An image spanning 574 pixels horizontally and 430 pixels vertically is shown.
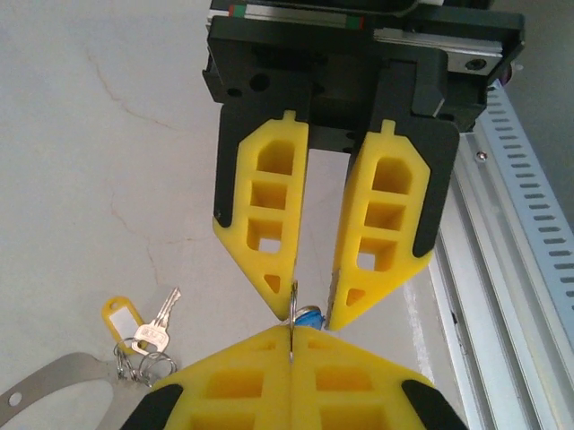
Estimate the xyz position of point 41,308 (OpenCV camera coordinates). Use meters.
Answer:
(-0.192, 0.074, 0.273)

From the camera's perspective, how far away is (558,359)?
0.820 feet

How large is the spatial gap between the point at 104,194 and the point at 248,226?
263mm

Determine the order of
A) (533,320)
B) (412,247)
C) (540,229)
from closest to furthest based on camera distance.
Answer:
(412,247), (533,320), (540,229)

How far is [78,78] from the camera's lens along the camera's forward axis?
0.390m

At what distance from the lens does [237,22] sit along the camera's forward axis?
0.104 metres

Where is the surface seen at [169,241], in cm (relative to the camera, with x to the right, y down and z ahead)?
(-10.0, 2.3, 29.7)

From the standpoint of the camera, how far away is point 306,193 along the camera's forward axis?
316mm

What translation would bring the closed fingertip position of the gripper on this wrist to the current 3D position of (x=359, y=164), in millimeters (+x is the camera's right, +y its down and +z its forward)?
(20, -50, 11)

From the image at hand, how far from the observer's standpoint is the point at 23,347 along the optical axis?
260 millimetres

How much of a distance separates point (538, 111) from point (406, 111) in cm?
34.5

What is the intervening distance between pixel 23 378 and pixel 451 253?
0.338m

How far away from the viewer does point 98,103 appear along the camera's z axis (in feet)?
1.221

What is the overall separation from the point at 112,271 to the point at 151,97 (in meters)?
0.193

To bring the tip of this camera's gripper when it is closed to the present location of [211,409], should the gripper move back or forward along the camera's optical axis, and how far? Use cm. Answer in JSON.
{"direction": "back", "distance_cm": 3.6}

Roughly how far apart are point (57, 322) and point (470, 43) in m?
0.313

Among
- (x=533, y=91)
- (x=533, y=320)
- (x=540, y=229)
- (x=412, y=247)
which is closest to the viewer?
(x=412, y=247)

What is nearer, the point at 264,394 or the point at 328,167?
the point at 264,394

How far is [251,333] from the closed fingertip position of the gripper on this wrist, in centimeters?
17.9

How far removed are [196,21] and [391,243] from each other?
0.433m

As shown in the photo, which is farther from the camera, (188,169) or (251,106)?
(188,169)

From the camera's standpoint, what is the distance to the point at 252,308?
27.1 centimetres

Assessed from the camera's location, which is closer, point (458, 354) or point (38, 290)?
point (458, 354)

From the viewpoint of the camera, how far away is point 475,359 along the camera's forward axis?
0.253 metres

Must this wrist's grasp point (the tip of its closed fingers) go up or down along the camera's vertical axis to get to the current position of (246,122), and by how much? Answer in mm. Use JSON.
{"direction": "up", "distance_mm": 63}

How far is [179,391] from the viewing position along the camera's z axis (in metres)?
0.062

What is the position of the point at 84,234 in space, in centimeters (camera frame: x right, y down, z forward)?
(-17.5, 1.7, 30.2)
